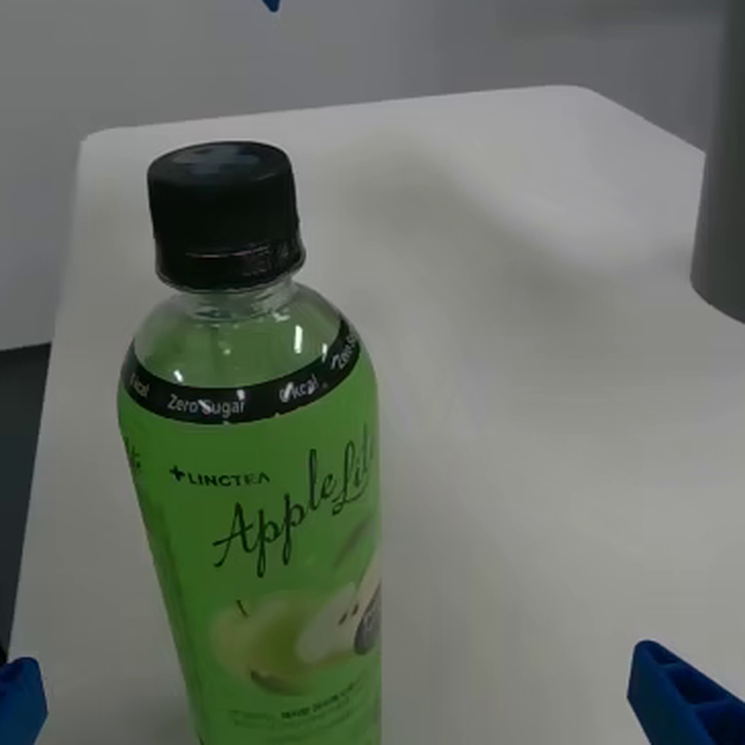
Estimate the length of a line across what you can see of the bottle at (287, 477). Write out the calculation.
True size ≈ 5.9 cm
Opposite edges: (135, 483), (378, 475)
Size in pixels = sqrt((378 - 135)^2 + (483 - 475)^2) = 243 px
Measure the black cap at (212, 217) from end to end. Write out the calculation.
True size ≈ 2.8 cm
Opposite edges: (154, 225), (294, 207)
Size in pixels = sqrt((294 - 154)^2 + (225 - 207)^2) = 141 px
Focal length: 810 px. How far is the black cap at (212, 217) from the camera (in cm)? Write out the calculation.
Depth = focal length * true size / size in pixels = 810 * 2.8 / 141 = 16.1 cm
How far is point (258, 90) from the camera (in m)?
1.711
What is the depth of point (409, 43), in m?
1.725
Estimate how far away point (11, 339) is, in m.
1.920
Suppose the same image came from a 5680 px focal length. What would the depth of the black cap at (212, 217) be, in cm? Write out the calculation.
Depth = focal length * true size / size in pixels = 5680 * 2.8 / 141 = 112.8 cm
